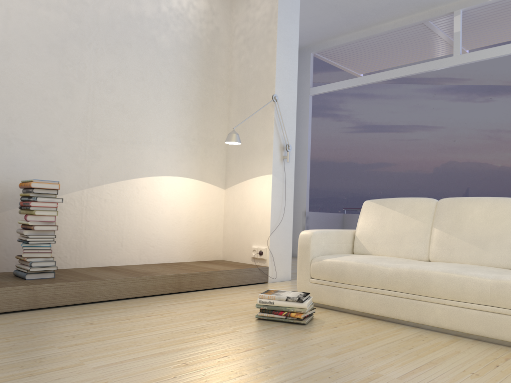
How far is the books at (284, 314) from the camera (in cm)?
287.4
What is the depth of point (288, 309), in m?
2.870
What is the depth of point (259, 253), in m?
4.483
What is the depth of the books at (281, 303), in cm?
288.6
